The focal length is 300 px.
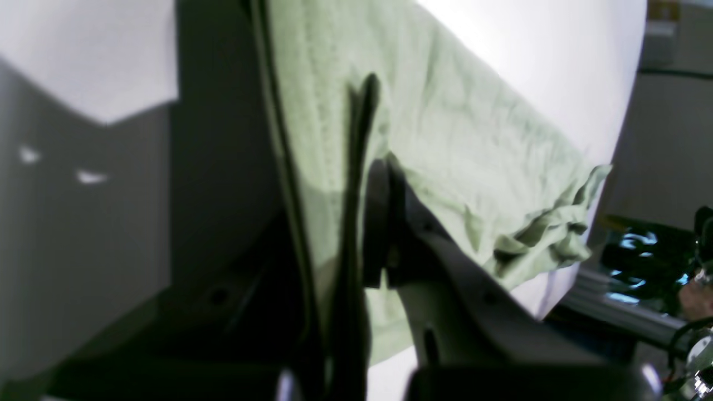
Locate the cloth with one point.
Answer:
[445, 138]

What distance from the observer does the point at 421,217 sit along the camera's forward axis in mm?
91
